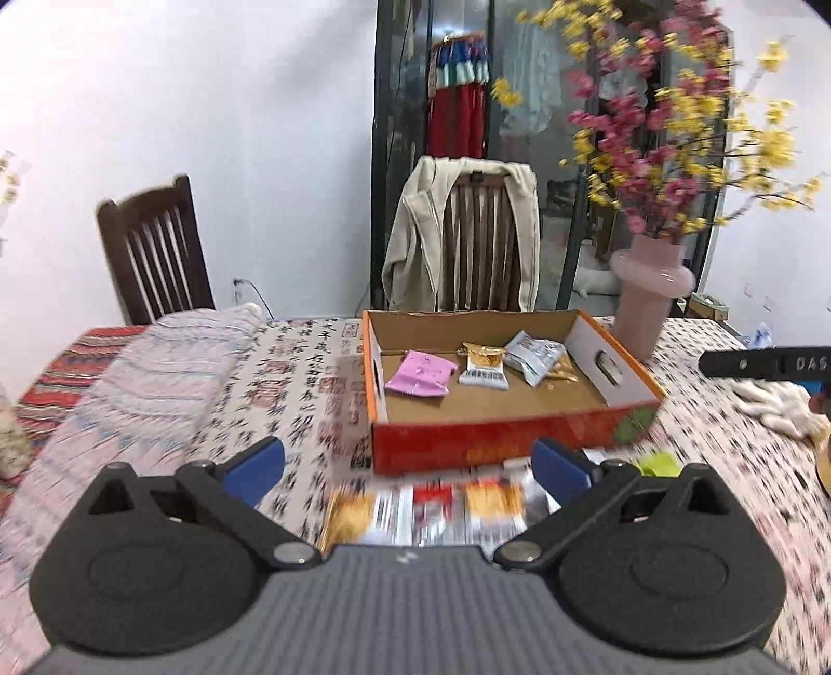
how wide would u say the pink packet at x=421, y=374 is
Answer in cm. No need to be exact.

6 cm

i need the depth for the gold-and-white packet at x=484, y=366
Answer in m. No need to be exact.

0.50 m

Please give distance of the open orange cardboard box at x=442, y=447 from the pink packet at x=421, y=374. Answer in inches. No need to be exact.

5 in

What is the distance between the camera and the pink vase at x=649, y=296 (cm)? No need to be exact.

51 cm

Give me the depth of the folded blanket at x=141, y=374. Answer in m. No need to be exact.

0.44 m

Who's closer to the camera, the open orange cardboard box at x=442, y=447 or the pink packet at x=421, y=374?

the open orange cardboard box

